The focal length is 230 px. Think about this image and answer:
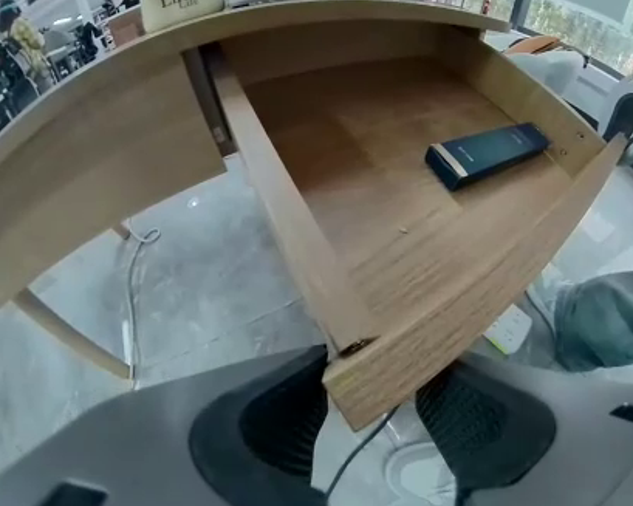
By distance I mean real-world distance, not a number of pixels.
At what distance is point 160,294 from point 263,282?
279 millimetres

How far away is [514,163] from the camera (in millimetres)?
172

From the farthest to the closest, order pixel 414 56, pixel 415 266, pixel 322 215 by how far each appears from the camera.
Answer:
pixel 414 56 → pixel 322 215 → pixel 415 266

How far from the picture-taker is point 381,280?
149mm

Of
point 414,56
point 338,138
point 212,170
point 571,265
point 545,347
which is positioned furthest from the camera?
point 571,265

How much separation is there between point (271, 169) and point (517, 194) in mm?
217

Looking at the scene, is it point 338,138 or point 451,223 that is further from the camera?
point 338,138

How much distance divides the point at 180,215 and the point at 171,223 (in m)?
0.036

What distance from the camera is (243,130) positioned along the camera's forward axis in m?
0.118

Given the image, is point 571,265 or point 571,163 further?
point 571,265

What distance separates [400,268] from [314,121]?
16.2 centimetres

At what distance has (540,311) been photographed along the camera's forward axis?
0.362 metres

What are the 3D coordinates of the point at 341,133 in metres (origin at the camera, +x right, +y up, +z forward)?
(0.020, 0.111, 0.201)

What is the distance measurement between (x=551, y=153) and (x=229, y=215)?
27.86 inches

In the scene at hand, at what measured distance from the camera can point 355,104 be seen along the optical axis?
21.7 cm

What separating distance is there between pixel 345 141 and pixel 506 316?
0.458 meters

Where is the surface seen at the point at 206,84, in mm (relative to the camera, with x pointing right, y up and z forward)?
(-104, 144, 175)

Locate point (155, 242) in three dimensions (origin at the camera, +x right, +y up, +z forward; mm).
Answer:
(-474, 25, 651)

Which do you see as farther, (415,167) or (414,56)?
(414,56)

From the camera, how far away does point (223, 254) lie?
0.587 metres

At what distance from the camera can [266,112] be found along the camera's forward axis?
8.60 inches

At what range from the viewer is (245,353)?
45.5 cm

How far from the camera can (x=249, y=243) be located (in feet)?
1.945
